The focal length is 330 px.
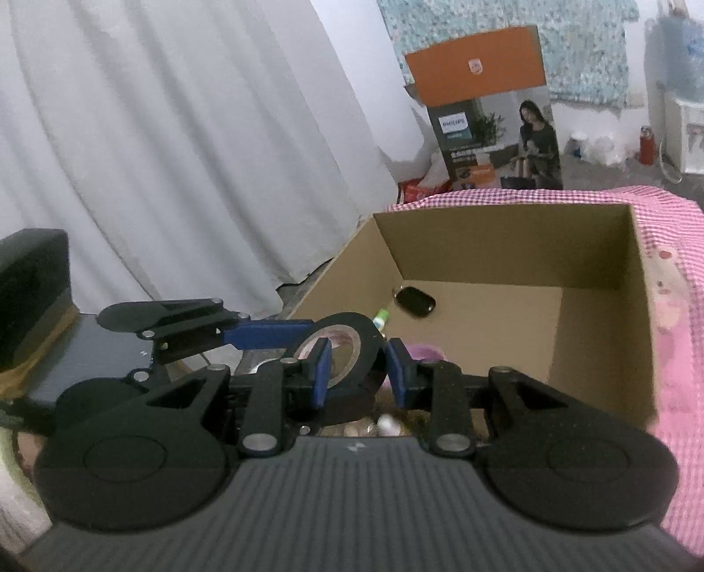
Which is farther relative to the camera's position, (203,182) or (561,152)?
(561,152)

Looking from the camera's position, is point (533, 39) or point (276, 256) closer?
point (533, 39)

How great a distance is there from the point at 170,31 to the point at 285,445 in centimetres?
137.5

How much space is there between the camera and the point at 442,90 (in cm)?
95.7

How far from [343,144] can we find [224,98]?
0.603 meters

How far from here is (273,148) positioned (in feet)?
4.139

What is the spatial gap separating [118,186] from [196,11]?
0.765m

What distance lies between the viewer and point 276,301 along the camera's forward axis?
1.368 metres

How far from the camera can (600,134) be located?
1.234 metres

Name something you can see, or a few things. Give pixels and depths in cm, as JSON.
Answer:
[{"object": "brown cardboard box", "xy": [506, 247], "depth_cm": 34.2}]

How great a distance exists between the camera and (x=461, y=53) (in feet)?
2.765

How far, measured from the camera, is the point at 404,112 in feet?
5.171

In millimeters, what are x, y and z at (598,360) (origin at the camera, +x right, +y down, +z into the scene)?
(233, 86, 247)

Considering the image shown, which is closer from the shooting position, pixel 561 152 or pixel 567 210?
pixel 567 210

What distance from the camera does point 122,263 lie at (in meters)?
0.869

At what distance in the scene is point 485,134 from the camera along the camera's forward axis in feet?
3.321

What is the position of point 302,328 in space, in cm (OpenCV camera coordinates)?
(-3.5, 3.7, 20.8)

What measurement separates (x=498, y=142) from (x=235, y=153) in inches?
38.02
